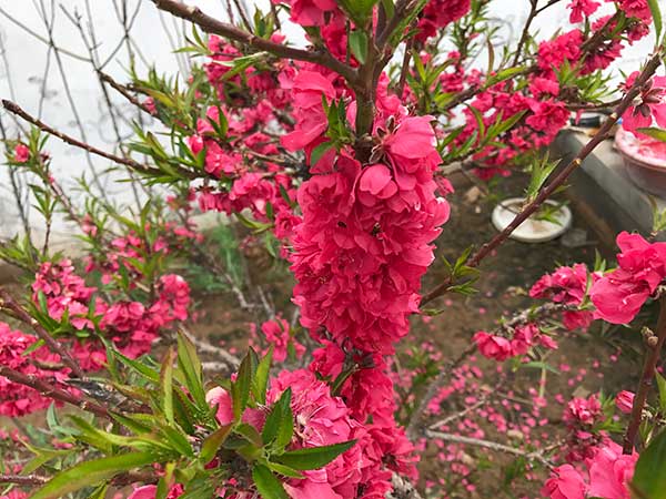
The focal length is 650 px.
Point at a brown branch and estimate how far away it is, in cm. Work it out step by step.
Pixel: (558, 177)
Edges: (423, 304), (661, 49)
Apparent size = √((661 − 423)² + (304 − 49)²) = 349 px
Actual size ≈ 28.6 cm
Distance from the camera = focal length × actual size / apparent size = 650 × 28.6 / 349 = 53.3 cm
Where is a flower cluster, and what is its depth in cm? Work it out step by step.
Pixel: (364, 255)
Edges: (377, 99), (377, 488)
Apparent size = 488 − 99 = 389 px
Actual size ≈ 28.1 cm
Distance from the camera = focal length × actual size / apparent size = 650 × 28.1 / 389 = 47.0 cm
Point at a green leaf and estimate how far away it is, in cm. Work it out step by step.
Pixel: (313, 456)
Edges: (274, 460), (355, 443)
Apparent size = √((355 − 274)² + (460 − 443)²) = 83 px
Actual size ≈ 5.1 cm
Distance from the camera = focal length × actual size / apparent size = 650 × 5.1 / 83 = 39.9 cm
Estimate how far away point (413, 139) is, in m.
0.424
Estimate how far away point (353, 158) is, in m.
0.440
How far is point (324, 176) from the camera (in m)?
0.435
